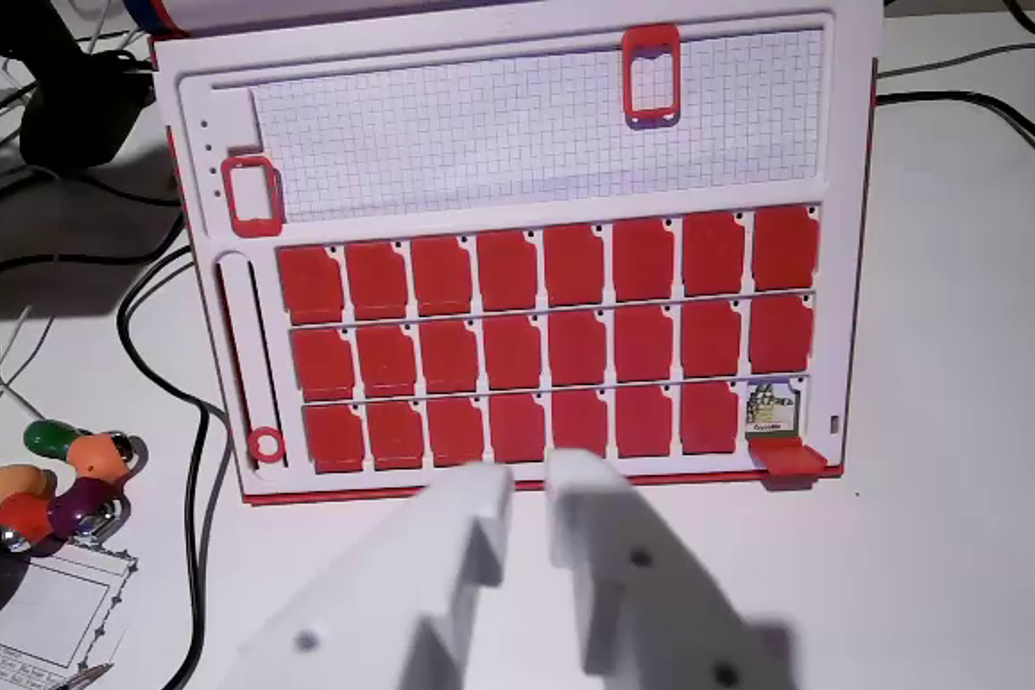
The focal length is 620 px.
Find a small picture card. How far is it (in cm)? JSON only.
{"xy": [772, 407], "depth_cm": 30.3}
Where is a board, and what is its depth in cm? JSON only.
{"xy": [518, 269], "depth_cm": 29.1}
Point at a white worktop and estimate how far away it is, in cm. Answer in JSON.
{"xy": [955, 592], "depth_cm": 28.3}
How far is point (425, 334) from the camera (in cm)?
30.2
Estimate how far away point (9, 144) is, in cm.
52.3
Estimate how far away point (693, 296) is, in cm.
28.9
